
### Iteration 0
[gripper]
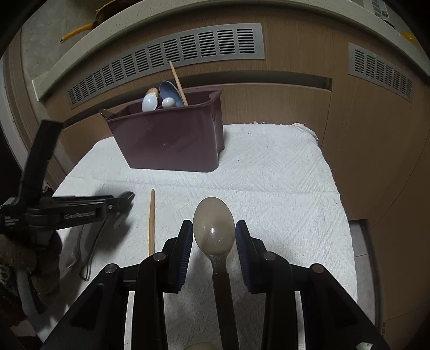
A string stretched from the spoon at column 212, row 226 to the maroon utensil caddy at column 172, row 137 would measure 14.3 cm.
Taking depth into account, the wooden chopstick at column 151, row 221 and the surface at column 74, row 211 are 10.2 cm apart.
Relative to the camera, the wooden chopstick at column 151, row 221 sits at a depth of 19.3 cm.
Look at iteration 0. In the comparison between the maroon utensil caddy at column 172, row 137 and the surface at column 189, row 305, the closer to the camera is the surface at column 189, row 305.

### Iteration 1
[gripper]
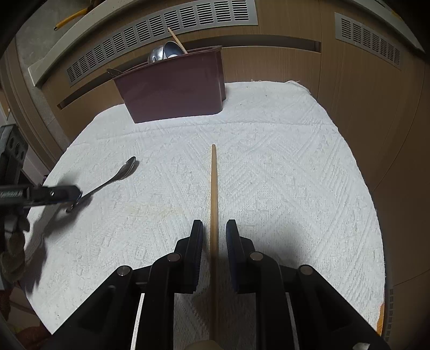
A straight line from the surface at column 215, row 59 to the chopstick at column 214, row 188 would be 18.3 cm long.
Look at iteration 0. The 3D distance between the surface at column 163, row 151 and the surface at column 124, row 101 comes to 26.5 cm.
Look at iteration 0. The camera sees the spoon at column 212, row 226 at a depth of 12.6 cm.
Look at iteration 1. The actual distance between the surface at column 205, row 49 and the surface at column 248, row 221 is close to 28.0 cm.
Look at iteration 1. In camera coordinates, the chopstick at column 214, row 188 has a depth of 15.6 cm.
